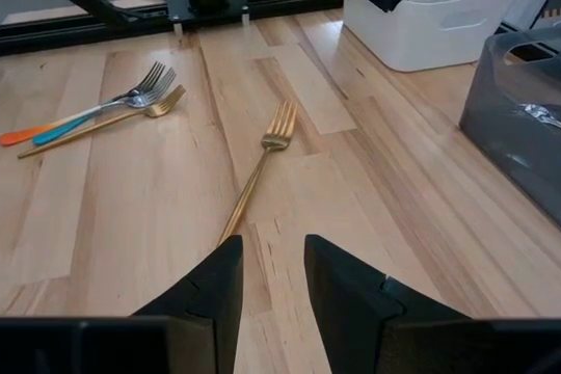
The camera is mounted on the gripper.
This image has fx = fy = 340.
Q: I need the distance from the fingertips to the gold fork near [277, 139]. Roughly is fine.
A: About 231 mm
